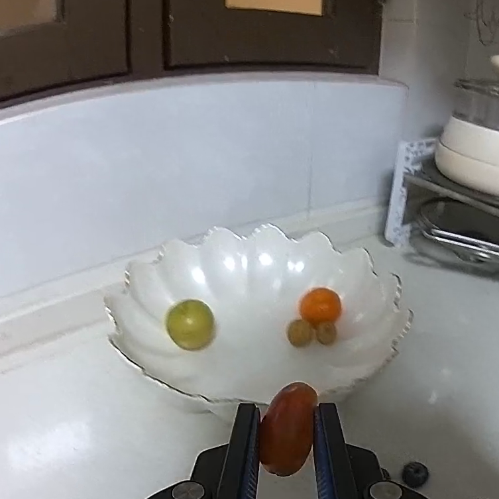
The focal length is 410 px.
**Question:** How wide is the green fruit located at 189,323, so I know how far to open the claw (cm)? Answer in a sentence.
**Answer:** I'd put it at 4.7 centimetres.

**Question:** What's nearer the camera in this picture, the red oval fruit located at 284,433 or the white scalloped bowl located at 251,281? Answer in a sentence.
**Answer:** The red oval fruit is in front.

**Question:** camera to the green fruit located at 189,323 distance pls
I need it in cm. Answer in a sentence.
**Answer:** I'd estimate 37.7 centimetres.

